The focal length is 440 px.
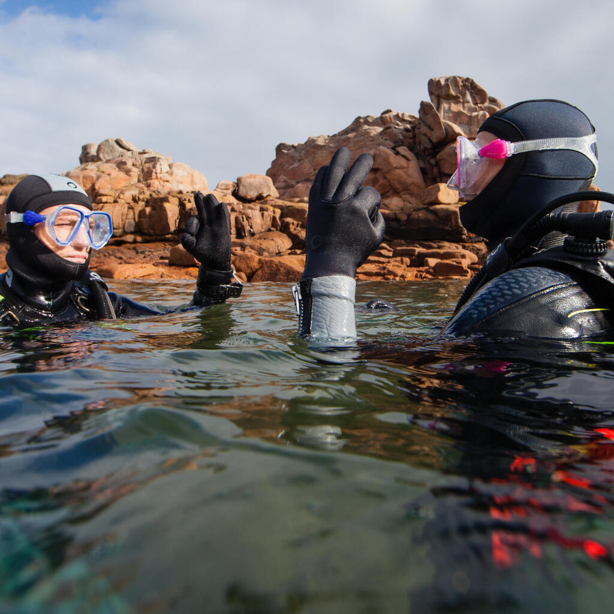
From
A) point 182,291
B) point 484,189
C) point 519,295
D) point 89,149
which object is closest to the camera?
point 519,295

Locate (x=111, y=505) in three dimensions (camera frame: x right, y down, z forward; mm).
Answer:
(-344, 348, 781)

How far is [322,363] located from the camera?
1931 millimetres

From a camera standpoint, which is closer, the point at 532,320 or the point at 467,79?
the point at 532,320

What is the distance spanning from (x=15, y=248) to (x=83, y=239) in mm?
508

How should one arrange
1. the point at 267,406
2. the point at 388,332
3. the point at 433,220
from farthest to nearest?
the point at 433,220 > the point at 388,332 > the point at 267,406

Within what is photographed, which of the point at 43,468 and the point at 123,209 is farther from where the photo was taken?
the point at 123,209

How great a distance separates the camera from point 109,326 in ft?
10.9

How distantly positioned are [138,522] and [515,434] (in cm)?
89

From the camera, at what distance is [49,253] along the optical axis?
3.35 m

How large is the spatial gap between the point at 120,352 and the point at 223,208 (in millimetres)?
2275

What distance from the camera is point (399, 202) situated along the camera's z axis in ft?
72.6

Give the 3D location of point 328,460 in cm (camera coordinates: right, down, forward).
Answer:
(5, 33, 95)

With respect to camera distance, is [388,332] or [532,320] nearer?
[532,320]

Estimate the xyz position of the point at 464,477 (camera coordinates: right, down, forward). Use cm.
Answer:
(31, 34, 88)

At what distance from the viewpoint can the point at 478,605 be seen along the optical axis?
56 centimetres

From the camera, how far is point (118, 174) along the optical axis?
2234cm

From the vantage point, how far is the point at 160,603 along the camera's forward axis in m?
0.56

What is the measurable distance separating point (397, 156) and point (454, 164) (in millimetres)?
3394

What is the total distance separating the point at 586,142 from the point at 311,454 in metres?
2.43

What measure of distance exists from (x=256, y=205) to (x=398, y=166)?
27.4ft

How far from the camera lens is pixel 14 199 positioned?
3504 millimetres

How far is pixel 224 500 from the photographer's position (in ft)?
2.61
